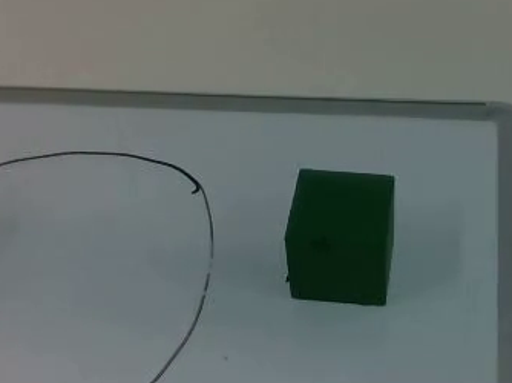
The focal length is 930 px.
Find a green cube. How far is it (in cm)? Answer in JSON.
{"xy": [339, 236], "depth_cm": 44.9}
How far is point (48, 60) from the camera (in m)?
0.644
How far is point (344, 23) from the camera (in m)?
0.663
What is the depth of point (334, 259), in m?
0.459
